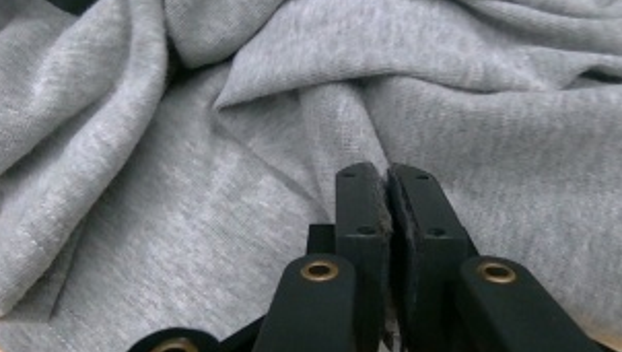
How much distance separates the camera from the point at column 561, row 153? approx. 9.9 cm
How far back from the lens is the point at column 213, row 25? approx. 12.5 cm
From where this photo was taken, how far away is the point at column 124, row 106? approx. 12.0 cm
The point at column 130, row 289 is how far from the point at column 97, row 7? approx. 7.2 cm
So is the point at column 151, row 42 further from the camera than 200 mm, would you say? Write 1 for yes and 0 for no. 0
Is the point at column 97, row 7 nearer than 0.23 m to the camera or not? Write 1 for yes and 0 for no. 1
